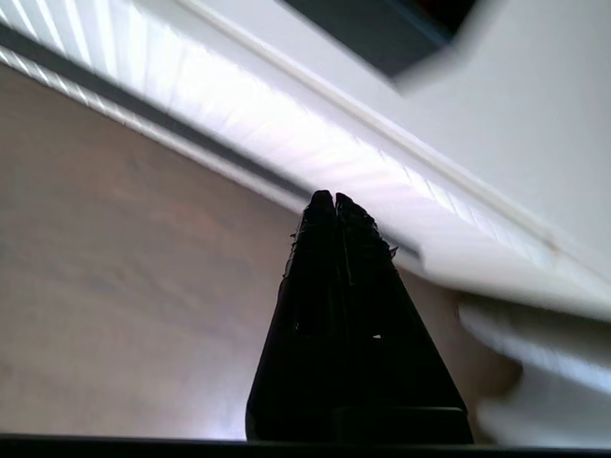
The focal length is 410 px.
- From the camera, how far is the spot at x=30, y=107 in millimeters? Just the number.
= 556
- camera to the spot at x=75, y=203 distance pls
(Unit: millimeters) Just the number.
= 578
- Range to the spot at x=97, y=142 in millimeters? Just the number.
= 588
